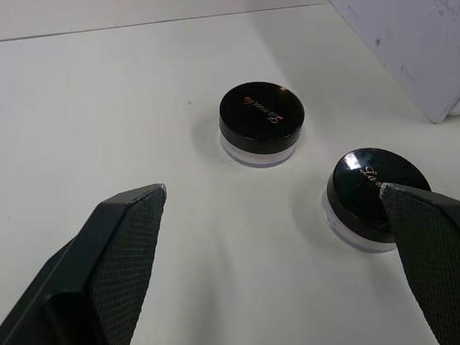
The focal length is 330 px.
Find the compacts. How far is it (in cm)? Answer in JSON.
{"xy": [263, 114], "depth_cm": 19.7}
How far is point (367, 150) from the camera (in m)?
0.178
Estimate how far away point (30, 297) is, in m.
0.056
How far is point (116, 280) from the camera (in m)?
0.065
